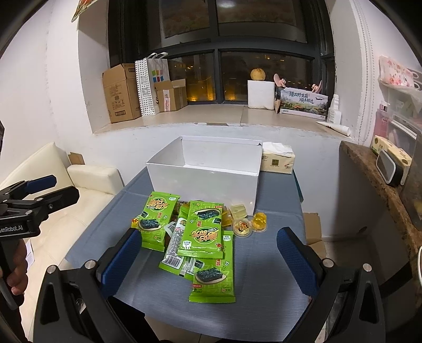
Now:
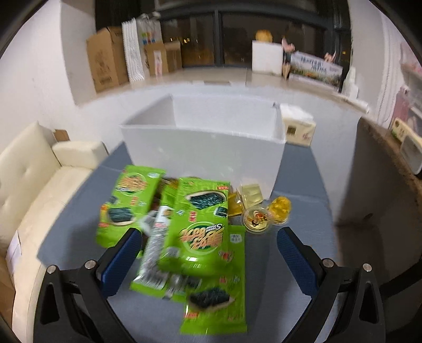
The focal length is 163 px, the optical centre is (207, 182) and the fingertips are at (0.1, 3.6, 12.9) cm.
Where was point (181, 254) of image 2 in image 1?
[191, 245]
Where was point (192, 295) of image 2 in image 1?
[198, 273]
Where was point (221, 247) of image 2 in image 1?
[217, 240]
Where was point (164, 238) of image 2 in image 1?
[181, 236]
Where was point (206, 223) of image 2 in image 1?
[207, 227]
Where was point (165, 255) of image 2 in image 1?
[181, 246]
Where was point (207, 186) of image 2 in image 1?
[208, 206]
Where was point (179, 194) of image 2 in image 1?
[190, 211]
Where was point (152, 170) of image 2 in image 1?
[171, 195]
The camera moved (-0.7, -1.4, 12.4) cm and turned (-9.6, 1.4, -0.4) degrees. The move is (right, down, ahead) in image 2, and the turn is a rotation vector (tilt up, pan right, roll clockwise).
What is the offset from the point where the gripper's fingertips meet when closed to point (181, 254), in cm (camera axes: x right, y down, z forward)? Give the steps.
Same point in image 1: (191, 245)
Lens distortion: small
With the camera's turn undone = (191, 245) rotated by (9.6, -1.4, 0.4) degrees = (187, 215)
Disparity in y = 215 - 254 = -39 px
Pixels from centre = 215 - 182 = 33 px
Depth = (focal length * move down - pixels from centre * move ahead) / disparity = (163 * (-1.4) - 33 * 12.4) / (-39) = (-228.2 - 409.2) / (-39) = -637.4 / (-39) = 16.3 cm
Right of the camera ≈ -2.9 cm
Down from the camera ≈ 7.8 cm
Offset = (right, down, depth) - fingertips = (-2.9, 7.8, 16.3) - (0.1, 3.6, 12.9) = (-3.0, 4.2, 3.4) cm
Would closing now pinch that exact spot? no
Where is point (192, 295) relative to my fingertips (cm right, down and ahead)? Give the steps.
Same point in image 1: (198, 273)
Lens distortion: too large to triangulate
Depth by eye ≈ 15.0 cm
Right of the camera ≈ -1.7 cm
Down from the camera ≈ 12.7 cm
Offset = (right, down, depth) - fingertips = (-1.7, 12.7, 15.0) - (0.1, 3.6, 12.9) = (-1.8, 9.1, 2.1) cm
Would closing now pinch that exact spot? no
